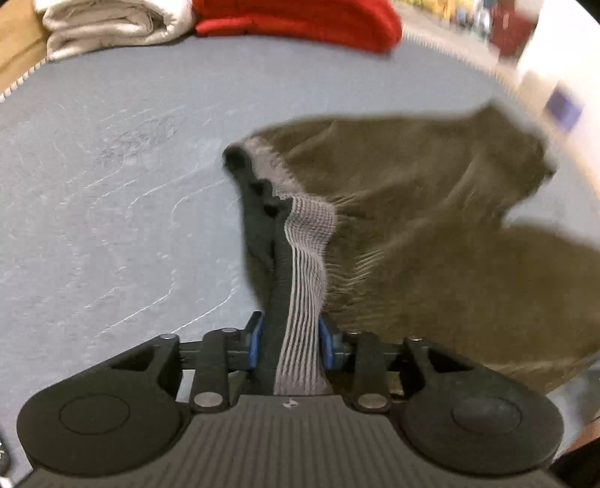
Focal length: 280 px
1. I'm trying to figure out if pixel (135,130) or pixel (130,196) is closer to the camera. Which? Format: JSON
{"answer": "pixel (130,196)"}
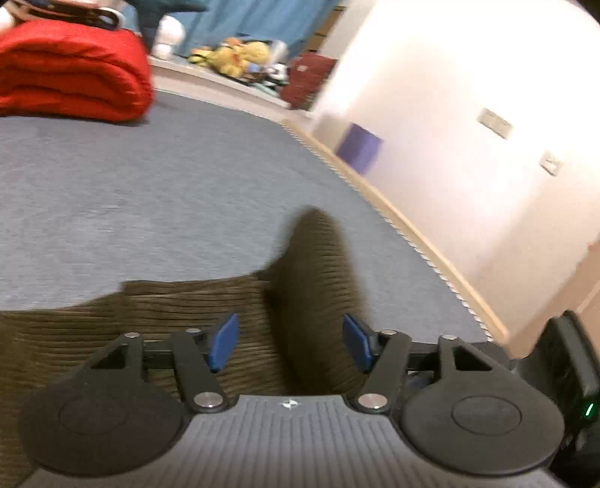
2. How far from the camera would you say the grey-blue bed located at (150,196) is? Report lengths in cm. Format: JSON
{"answer_cm": 46.4}
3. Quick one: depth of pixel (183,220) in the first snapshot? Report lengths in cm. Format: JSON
{"answer_cm": 27.4}
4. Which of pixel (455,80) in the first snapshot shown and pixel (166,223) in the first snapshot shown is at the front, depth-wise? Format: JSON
{"answer": "pixel (166,223) in the first snapshot shown"}
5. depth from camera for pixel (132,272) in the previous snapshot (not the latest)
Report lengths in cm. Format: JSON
{"answer_cm": 23.6}
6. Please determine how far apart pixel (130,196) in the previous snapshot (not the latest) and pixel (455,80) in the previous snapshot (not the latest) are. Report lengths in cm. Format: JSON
{"answer_cm": 103.9}
